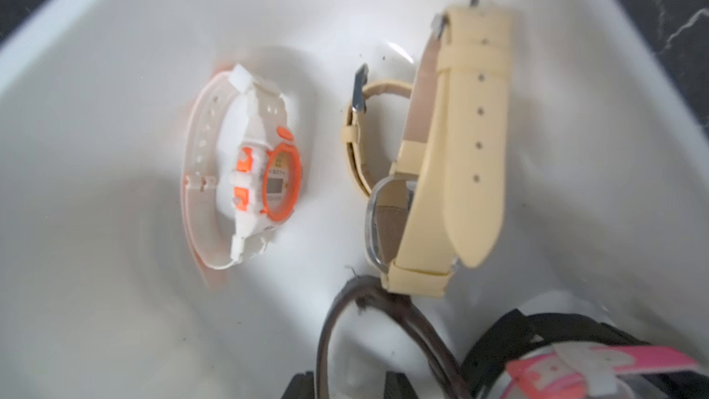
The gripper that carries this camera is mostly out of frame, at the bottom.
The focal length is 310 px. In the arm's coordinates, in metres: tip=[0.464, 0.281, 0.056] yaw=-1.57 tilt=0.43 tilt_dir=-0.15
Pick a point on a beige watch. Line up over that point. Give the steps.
Beige watch: pixel (425, 244)
Going straight down, the gripper lands at: (349, 332)
Gap right in the picture ≈ 0.018 m
Gap up in the picture ≈ 0.042 m
Picture right, in the arm's axes = (cos(yaw), sin(yaw)) = (cos(-1.57), sin(-1.57)) = (0.001, -1.000)
Picture up, in the arm's axes = (-sin(yaw), cos(yaw)) = (1.000, 0.001)
Move = gap right × picture right + gap up × picture up = 0.018 × (0.001, -1.000) + 0.042 × (1.000, 0.001) = (0.042, -0.018) m
New position = tip + move = (0.464, 0.281) + (0.042, -0.018) = (0.506, 0.263) m
Distance to move = √(0.042² + (-0.018)²) = 0.046 m
Already lined up (within 0.02 m)? 0.046 ≥ 0.02, so no
